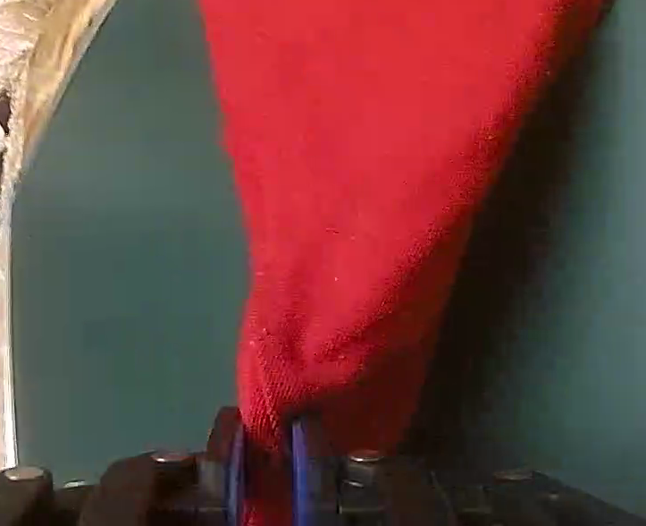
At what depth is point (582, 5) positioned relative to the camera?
0.625ft

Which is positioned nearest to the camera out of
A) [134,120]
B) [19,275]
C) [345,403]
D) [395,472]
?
[395,472]

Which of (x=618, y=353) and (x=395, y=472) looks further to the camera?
(x=618, y=353)

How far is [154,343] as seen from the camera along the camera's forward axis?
41.4cm

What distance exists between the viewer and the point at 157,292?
42.0 centimetres

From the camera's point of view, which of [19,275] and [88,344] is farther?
[19,275]

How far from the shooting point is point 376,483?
9.4 cm

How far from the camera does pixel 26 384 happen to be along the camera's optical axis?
2.123ft

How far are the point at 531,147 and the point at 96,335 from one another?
0.383 metres

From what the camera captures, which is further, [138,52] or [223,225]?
[138,52]

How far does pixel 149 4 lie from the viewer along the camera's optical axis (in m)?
0.507

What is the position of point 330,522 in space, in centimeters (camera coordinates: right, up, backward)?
(0.1, -3.7, -9.0)

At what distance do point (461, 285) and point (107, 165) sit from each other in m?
0.379

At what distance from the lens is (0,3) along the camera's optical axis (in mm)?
1354

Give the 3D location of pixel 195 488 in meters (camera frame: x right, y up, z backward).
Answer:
(-0.019, -0.033, -0.093)

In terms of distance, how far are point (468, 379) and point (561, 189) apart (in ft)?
0.234

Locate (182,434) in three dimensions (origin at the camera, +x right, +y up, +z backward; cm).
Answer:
(-8.0, -9.8, -37.1)

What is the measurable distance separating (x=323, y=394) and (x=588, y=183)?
0.107m

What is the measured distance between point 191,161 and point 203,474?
12.87 inches

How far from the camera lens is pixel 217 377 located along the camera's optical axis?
0.348 metres

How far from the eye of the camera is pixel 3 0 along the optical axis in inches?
53.56

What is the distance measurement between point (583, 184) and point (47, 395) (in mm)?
530

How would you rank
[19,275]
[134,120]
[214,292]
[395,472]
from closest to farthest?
[395,472] < [214,292] < [134,120] < [19,275]
